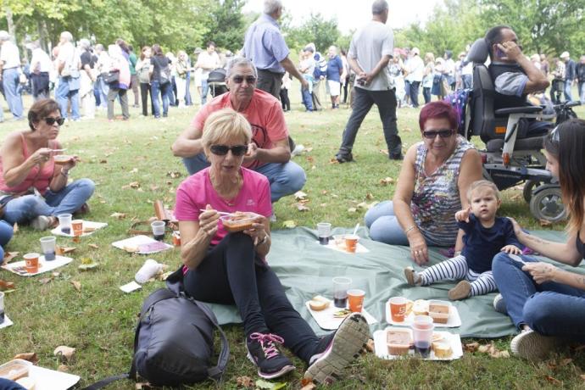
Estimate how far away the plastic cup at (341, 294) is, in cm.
383.4
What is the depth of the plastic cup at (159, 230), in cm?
540.6
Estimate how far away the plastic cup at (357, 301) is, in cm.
375.4
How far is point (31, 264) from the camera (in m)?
4.535
